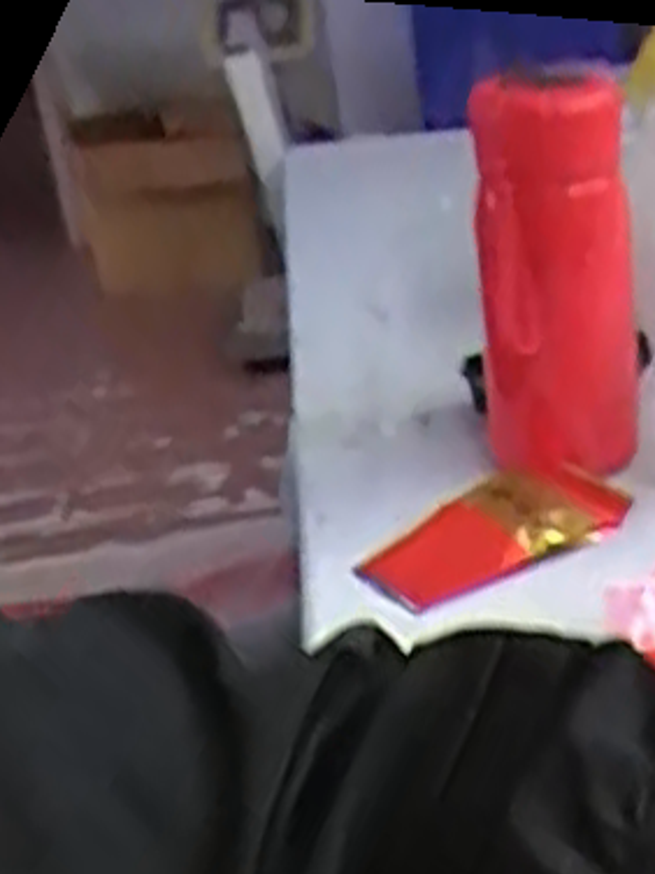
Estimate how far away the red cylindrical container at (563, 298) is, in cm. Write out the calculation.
Edges: (543, 73), (569, 465)
Actual size ≈ 18.1 cm
Apparent size = √((569 − 543)² + (465 − 73)²) = 393 px
Focal length ≈ 1470 px
Depth = focal length × actual size ÷ apparent size = 1470 × 18.1 ÷ 393 = 67.7 cm
